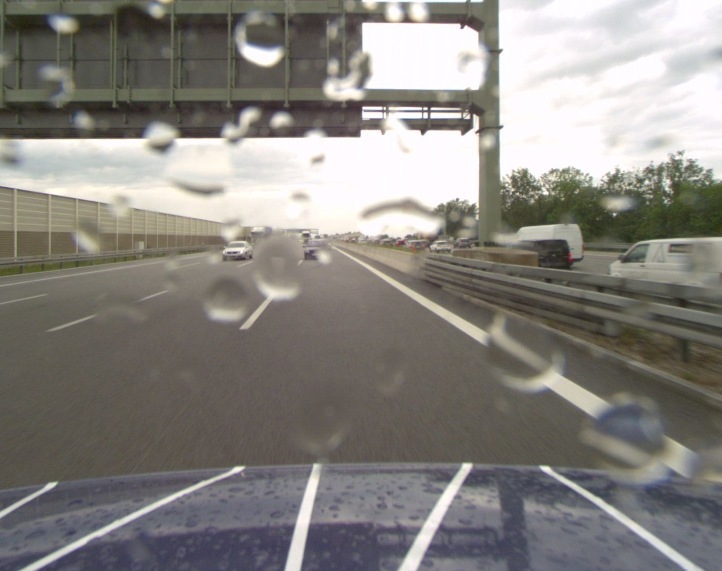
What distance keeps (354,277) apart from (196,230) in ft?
212

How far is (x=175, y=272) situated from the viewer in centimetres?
2202

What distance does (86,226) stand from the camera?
38.5 metres

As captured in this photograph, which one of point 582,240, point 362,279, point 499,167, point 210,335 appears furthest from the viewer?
point 582,240

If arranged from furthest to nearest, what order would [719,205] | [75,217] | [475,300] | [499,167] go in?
1. [719,205]
2. [75,217]
3. [499,167]
4. [475,300]

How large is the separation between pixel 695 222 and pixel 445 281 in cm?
7757

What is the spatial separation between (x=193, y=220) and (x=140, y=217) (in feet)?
71.8

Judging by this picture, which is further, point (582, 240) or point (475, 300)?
point (582, 240)

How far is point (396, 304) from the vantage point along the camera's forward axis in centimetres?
1068

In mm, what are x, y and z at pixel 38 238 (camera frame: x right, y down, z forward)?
(-24763, -3549, 31364)

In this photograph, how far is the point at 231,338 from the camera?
747cm

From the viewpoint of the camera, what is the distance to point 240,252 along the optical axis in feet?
107

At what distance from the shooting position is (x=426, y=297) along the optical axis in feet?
39.3

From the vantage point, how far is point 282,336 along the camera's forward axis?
7564 mm

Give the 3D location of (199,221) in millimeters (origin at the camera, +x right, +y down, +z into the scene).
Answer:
(-29291, -11491, 76106)

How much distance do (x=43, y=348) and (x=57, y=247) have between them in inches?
1335

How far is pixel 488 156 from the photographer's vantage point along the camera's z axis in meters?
15.0

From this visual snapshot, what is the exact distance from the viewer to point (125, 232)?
4650 cm

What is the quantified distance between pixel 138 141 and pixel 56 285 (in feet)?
21.7

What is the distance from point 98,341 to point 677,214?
292 feet

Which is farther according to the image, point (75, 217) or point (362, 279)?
point (75, 217)

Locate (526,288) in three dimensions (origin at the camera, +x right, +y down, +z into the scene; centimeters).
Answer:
(273, 2, 786)

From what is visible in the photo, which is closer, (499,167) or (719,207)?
(499,167)
